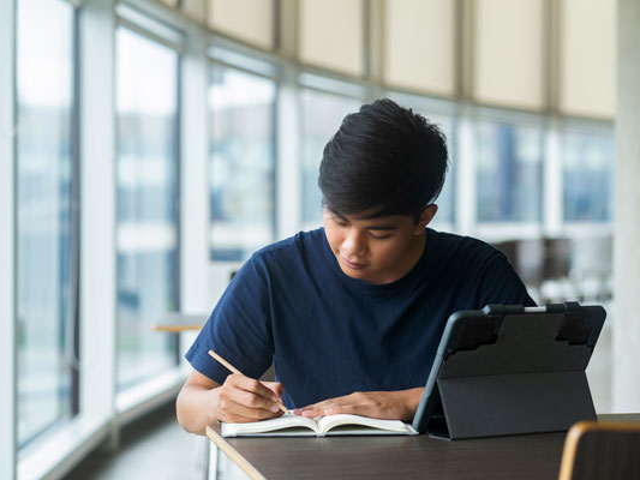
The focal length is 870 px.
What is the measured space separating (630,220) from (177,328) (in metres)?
2.01

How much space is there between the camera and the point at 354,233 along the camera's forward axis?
4.87 feet

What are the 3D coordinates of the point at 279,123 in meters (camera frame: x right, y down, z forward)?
(-0.30, -0.86, 6.35)

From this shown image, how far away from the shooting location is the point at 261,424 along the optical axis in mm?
1397

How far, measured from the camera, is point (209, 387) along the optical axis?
1.63 meters

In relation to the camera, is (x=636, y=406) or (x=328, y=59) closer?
(x=636, y=406)

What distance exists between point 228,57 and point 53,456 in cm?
302

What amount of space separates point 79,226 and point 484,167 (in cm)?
598

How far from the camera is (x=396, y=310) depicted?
164 centimetres

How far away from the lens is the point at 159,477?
3.57 m

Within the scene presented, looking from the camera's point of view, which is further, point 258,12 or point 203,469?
point 258,12

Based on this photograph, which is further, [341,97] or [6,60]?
[341,97]

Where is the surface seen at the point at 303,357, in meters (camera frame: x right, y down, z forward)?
(-0.03, 0.22, 1.65)

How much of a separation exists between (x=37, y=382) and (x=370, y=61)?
4.58 m

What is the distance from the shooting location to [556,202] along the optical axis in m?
9.96

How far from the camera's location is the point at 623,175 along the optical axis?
382 centimetres

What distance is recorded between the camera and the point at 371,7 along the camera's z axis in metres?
7.32

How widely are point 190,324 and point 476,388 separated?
212 centimetres

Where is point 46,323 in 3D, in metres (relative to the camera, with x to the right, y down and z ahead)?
(-1.18, 0.36, 3.71)

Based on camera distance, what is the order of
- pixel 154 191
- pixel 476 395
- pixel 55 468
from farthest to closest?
pixel 154 191 > pixel 55 468 > pixel 476 395

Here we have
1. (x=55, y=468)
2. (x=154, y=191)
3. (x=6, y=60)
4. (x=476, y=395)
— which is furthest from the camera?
(x=154, y=191)

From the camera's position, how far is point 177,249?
5342mm

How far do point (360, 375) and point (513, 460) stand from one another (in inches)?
15.9
